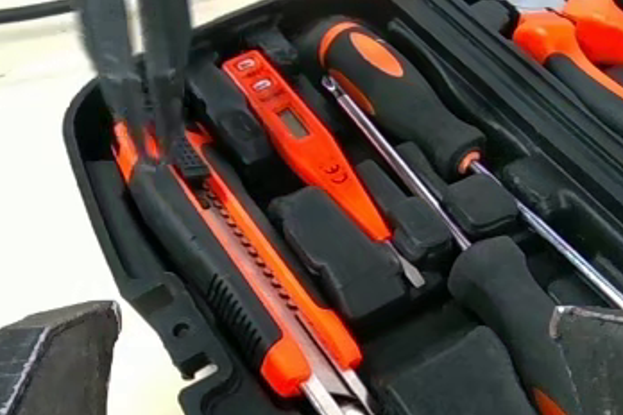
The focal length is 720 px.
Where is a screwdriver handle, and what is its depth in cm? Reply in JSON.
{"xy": [380, 79], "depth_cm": 25.3}
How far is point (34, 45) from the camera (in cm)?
32.3
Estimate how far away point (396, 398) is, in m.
0.19
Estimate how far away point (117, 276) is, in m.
0.21
